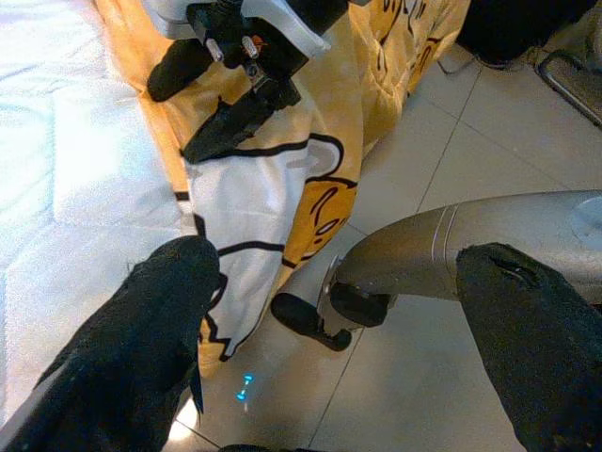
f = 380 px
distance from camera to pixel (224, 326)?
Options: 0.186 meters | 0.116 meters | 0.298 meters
0.298 meters
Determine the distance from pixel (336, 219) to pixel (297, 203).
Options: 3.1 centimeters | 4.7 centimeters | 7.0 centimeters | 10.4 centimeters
10.4 centimeters
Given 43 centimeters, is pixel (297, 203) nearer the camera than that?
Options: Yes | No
Yes
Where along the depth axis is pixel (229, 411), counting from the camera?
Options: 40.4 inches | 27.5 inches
27.5 inches
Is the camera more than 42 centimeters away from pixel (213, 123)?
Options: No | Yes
No
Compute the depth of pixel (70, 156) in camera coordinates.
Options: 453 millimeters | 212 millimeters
212 millimeters
